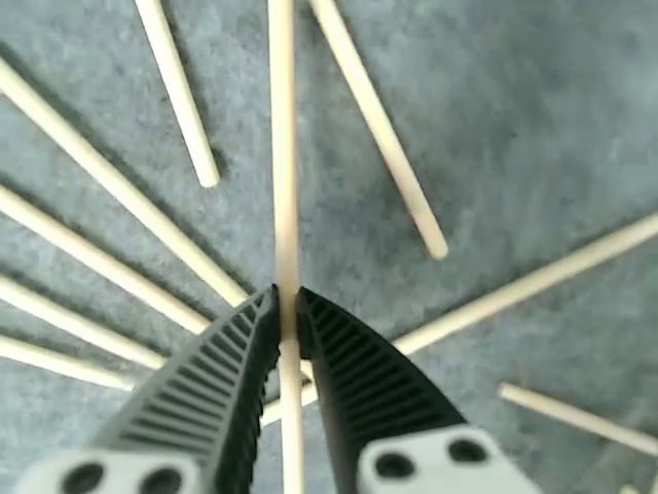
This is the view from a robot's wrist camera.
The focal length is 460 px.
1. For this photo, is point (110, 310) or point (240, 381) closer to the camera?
point (240, 381)
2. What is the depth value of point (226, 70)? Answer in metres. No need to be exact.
0.13 metres
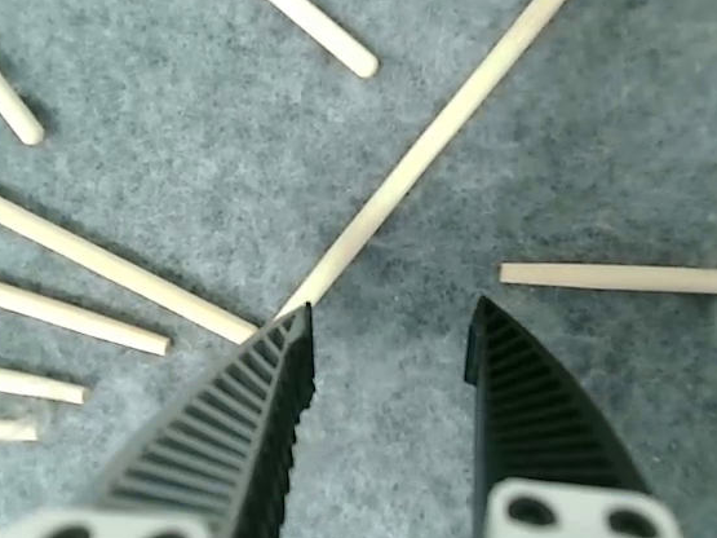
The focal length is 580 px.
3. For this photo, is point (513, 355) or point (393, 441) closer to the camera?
point (513, 355)
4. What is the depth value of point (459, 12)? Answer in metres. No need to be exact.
0.13 metres
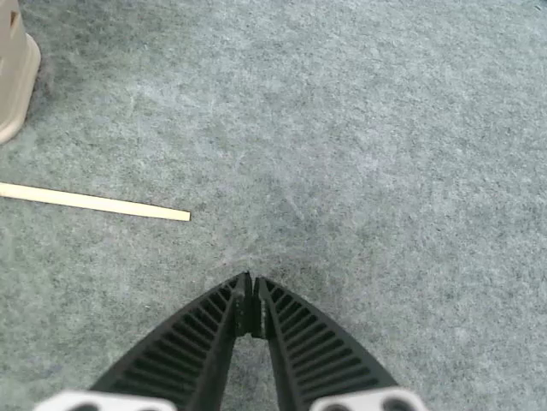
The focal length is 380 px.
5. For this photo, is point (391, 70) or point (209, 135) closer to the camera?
point (209, 135)
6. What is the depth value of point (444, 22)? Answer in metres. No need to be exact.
0.33 metres
